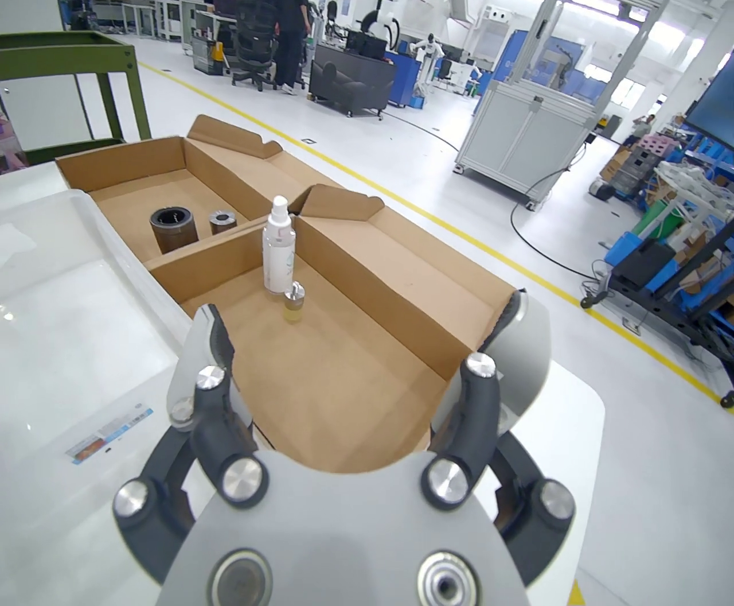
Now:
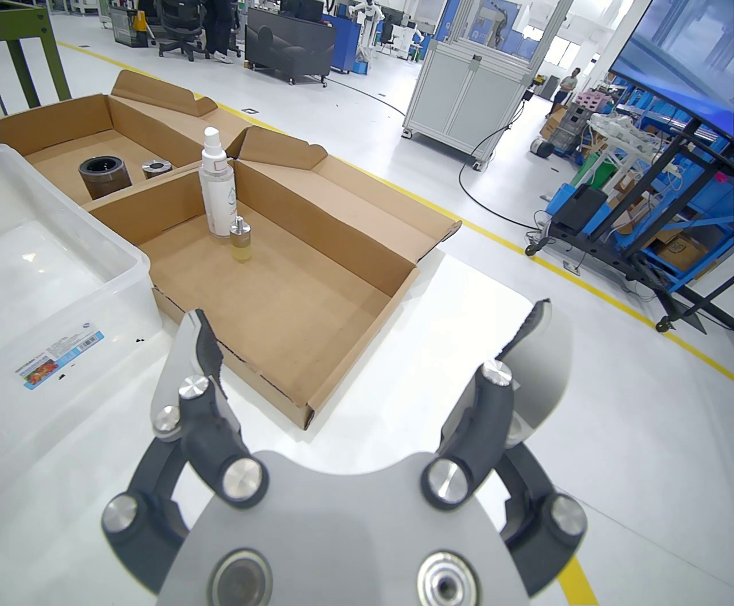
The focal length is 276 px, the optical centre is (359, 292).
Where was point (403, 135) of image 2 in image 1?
[455, 170]
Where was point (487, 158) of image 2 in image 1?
[542, 198]
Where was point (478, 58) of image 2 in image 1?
[539, 100]
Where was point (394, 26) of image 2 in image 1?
[453, 63]
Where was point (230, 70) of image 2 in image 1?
[294, 101]
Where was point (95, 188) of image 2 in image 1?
[163, 239]
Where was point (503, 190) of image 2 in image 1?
[558, 233]
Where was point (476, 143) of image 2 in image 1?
[532, 183]
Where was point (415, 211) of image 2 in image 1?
[471, 273]
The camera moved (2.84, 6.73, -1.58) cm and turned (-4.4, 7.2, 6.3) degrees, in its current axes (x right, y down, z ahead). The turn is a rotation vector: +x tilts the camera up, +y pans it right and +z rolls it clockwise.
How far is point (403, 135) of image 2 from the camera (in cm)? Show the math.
Match in image 1: (455, 170)
Lens distortion: small
With the camera's turn undone = (455, 170) rotated by (4.4, -7.2, -6.3) degrees = (406, 140)
Parallax in y = 140 - 135 = 5 px, too small to triangulate
Depth ≈ 296.9 cm
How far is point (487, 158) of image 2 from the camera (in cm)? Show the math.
Match in image 1: (542, 198)
Lens distortion: too large to triangulate
Depth ≈ 267.5 cm
